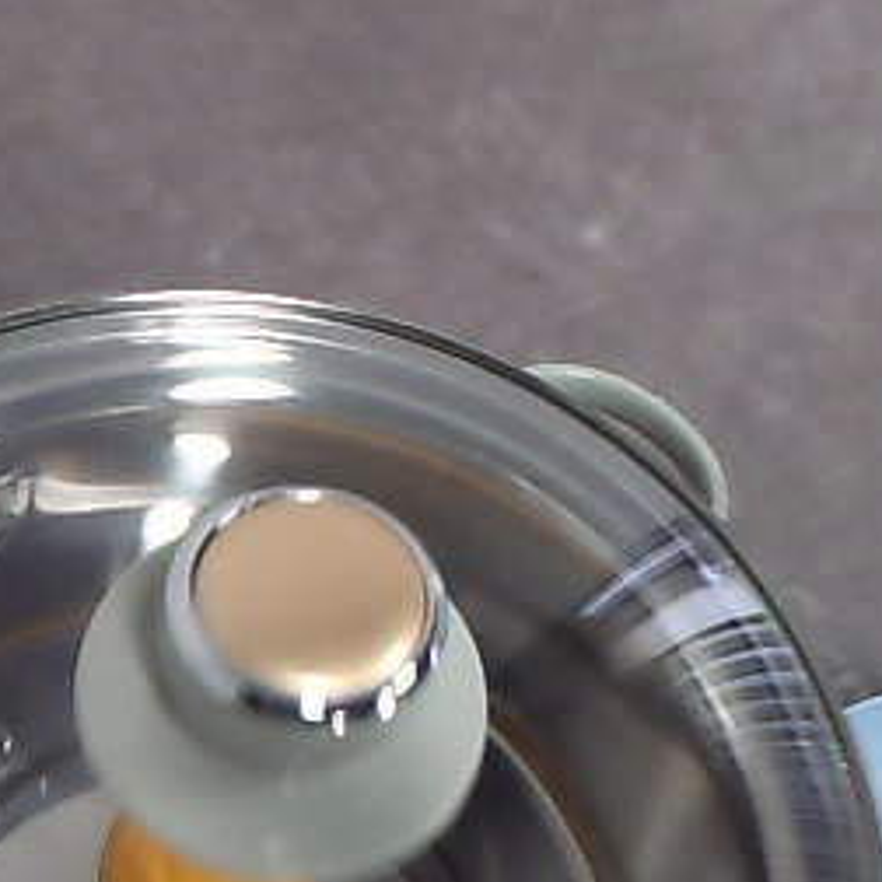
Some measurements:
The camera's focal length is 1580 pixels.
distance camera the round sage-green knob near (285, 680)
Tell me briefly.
The round sage-green knob near (285, 680) is at a depth of 247mm.
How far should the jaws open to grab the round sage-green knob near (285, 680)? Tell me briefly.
The round sage-green knob near (285, 680) is approximately 64mm in width.
